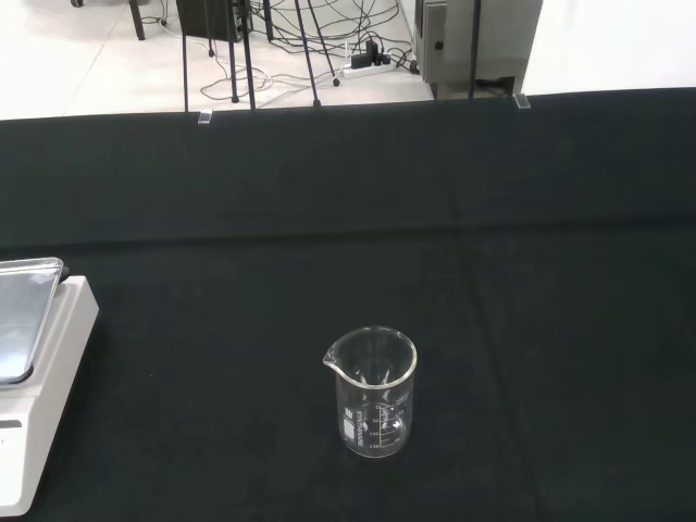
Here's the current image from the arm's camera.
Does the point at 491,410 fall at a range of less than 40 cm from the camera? no
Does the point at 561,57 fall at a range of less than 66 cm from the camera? no
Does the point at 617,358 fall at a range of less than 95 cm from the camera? yes
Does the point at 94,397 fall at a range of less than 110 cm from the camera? yes
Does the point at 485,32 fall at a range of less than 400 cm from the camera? yes
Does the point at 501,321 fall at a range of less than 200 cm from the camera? yes
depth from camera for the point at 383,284 The point at 383,284 sits about 73.0 cm away.
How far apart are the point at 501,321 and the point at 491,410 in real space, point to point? Roughly 11.5 cm.
